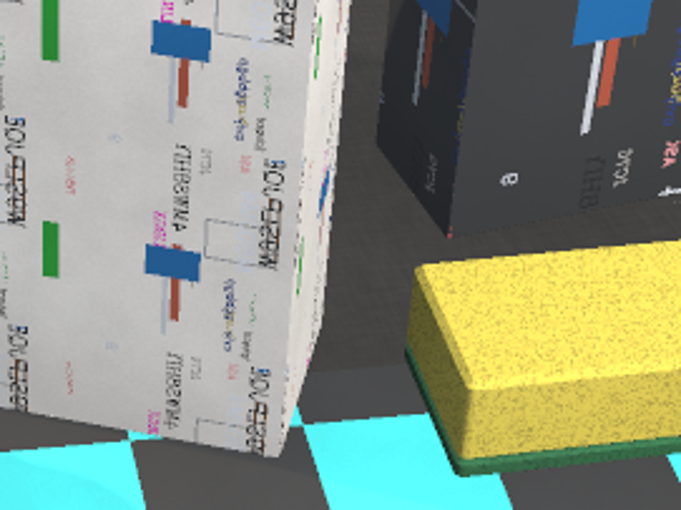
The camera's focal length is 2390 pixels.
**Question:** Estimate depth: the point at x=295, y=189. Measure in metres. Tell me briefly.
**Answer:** Looking through the camera, the point at x=295, y=189 is about 0.62 metres away.

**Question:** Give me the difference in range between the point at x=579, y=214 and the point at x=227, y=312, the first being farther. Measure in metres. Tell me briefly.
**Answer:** The front-to-back separation from the point at x=227, y=312 back to the point at x=579, y=214 is 0.14 metres.

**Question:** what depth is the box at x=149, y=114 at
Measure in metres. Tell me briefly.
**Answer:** Looking through the camera, the box at x=149, y=114 is about 0.61 metres away.

